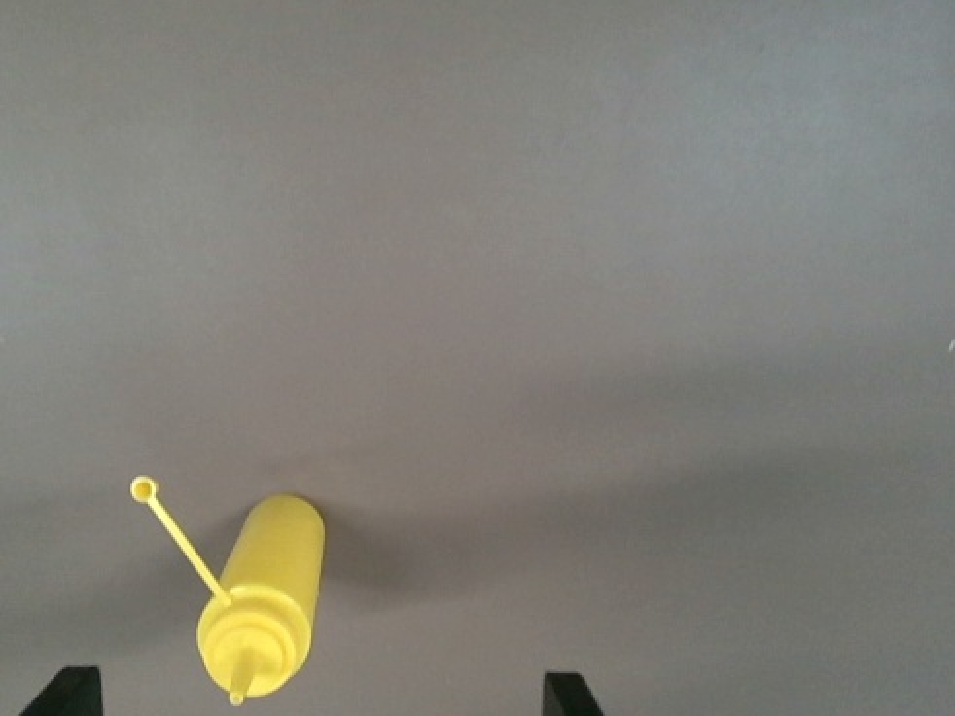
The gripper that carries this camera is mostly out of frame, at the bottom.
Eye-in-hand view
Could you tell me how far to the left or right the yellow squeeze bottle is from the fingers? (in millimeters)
It comes to 38 mm to the left.
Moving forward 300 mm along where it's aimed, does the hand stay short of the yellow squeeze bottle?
no
